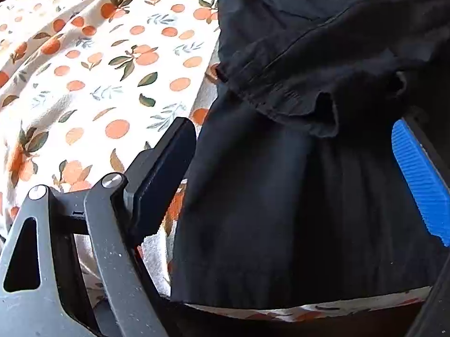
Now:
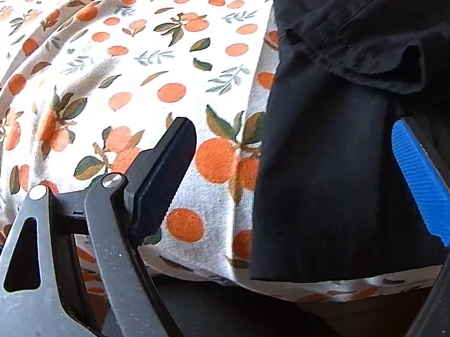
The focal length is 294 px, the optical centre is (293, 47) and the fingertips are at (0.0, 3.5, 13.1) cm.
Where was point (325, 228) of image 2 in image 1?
[239, 262]
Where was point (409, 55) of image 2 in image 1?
[324, 99]
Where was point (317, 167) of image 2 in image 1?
[237, 205]
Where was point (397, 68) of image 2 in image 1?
[312, 113]
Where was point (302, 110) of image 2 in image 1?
[227, 150]
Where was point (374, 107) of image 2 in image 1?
[299, 146]
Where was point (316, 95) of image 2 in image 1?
[242, 134]
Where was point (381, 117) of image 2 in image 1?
[304, 158]
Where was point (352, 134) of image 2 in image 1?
[273, 174]
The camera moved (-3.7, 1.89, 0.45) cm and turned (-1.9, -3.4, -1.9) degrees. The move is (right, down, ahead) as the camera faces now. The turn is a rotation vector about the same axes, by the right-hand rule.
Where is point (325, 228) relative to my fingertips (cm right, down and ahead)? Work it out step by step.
Same point in image 1: (239, 262)
Lens distortion: too large to triangulate
Estimated depth ≈ 11.1 cm
Right of the camera ≈ 1.4 cm
Down from the camera ≈ 8.0 cm
Offset = (right, down, depth) - fingertips = (1.4, 8.0, 11.1) - (0.0, 3.5, 13.1) = (1.4, 4.5, -2.0) cm
If I closed now, would that point be between the fingertips? no
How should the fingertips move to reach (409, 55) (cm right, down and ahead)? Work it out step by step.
Same point in image 1: (324, 99)
Lens distortion: too large to triangulate
Estimated depth ≈ 15.3 cm
Right of the camera ≈ 6.4 cm
Down from the camera ≈ 0.4 cm
Offset = (right, down, depth) - fingertips = (6.4, 0.4, 15.3) - (0.0, 3.5, 13.1) = (6.4, -3.1, 2.2) cm
If I closed now, would that point be between the fingertips? no
